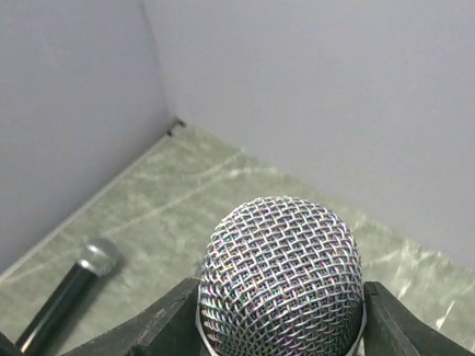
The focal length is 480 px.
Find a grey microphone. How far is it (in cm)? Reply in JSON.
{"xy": [280, 322], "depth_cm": 11.2}
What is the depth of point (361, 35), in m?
0.487
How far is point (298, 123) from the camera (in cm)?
64.1
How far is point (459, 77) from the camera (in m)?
0.453
